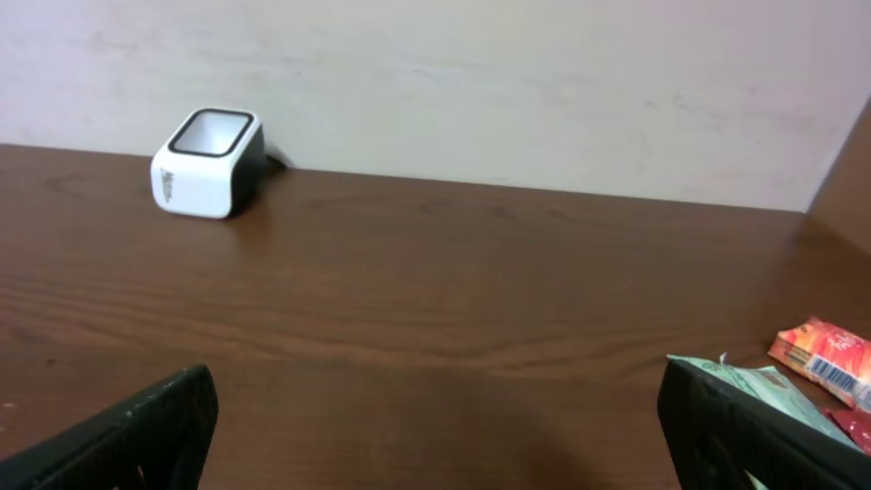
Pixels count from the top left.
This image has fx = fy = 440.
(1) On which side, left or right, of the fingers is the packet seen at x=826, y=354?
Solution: Right.
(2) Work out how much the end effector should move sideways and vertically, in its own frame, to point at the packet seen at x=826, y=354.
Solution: 30.2 cm right and 14.6 cm down.
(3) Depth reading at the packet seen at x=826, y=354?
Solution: Roughly 33.6 cm.
